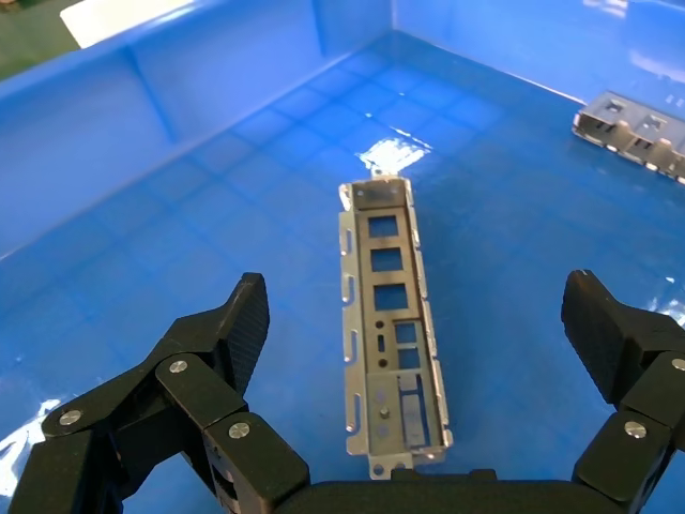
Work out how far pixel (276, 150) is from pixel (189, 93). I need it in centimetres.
5.9 centimetres
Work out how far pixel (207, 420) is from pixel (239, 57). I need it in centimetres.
25.7 centimetres
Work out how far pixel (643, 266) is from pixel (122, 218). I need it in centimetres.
27.4 centimetres
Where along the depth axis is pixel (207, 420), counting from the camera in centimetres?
9.0 centimetres
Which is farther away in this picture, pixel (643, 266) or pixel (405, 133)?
pixel (405, 133)
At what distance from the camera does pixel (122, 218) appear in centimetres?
26.7 centimetres
